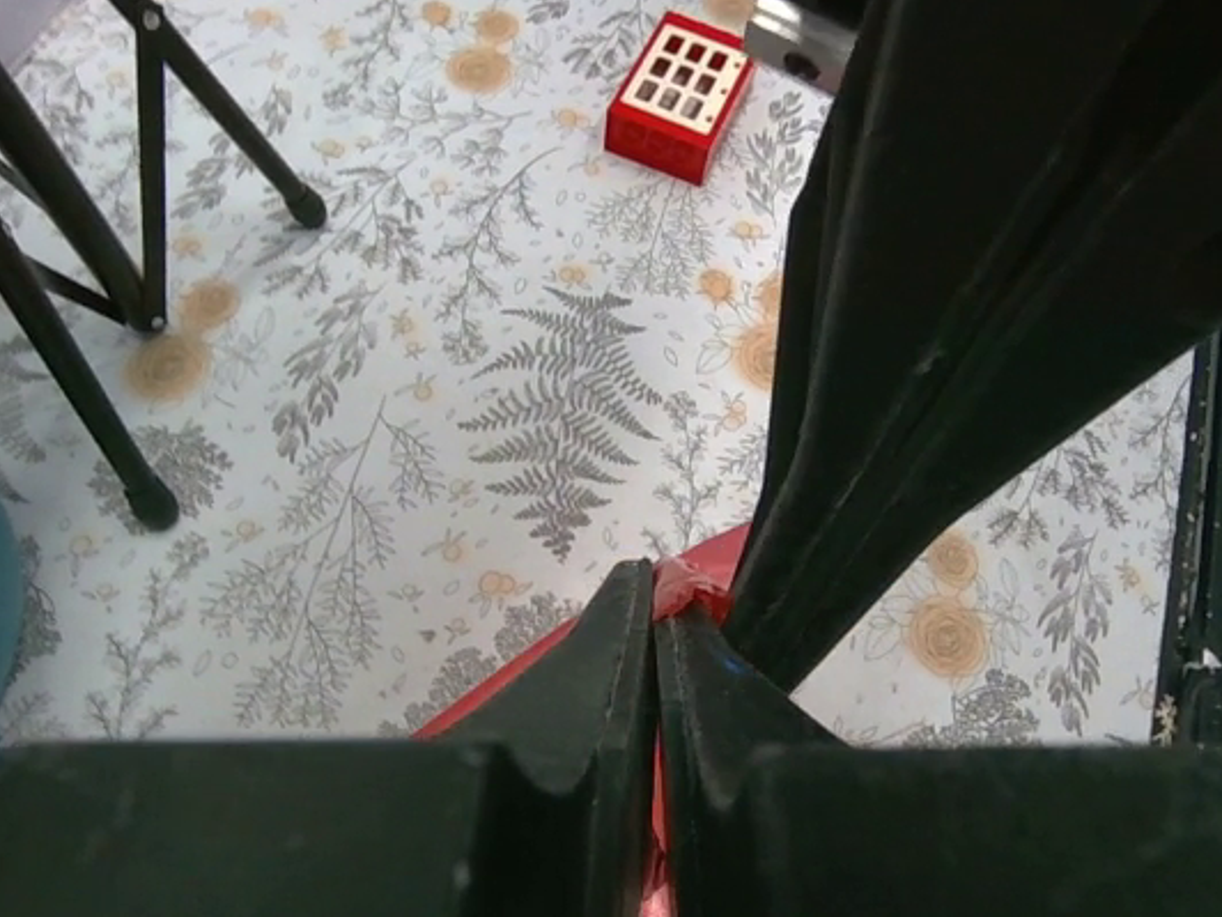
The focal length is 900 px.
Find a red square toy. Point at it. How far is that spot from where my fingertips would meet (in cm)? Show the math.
Where the fingertips would meet: pixel (653, 588), depth ≈ 14.9 cm
Red square toy: pixel (671, 109), depth ≈ 52.0 cm
Ahead = object depth - fingertip depth = 52.0 - 14.9 = 37.1 cm
Right of the fingertips ≈ 0.7 cm
Down from the fingertips ≈ -23.2 cm
Total distance = sqrt(ahead^2 + right^2 + down^2) = sqrt(37.1^2 + 0.7^2 + (-23.2)^2) = 43.8 cm
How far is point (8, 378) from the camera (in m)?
0.439
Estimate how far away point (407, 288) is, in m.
0.487
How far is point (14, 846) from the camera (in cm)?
3.1
